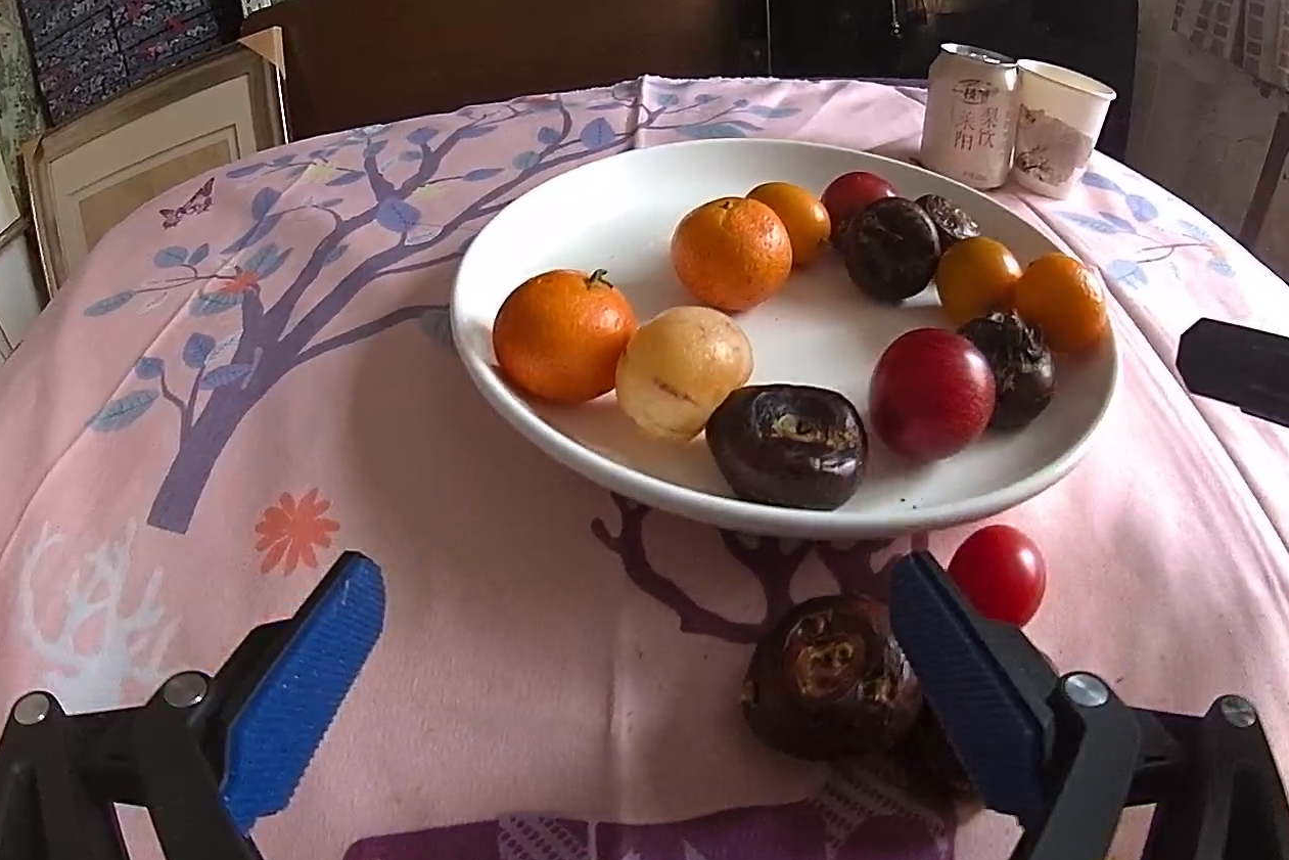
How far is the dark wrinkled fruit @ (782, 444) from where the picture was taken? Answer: approx. 15.8 centimeters
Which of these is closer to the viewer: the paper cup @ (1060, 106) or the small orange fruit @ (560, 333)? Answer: the small orange fruit
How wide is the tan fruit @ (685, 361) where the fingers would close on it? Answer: approx. 3.9 centimeters
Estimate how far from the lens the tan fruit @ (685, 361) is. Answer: approx. 16.7 centimeters
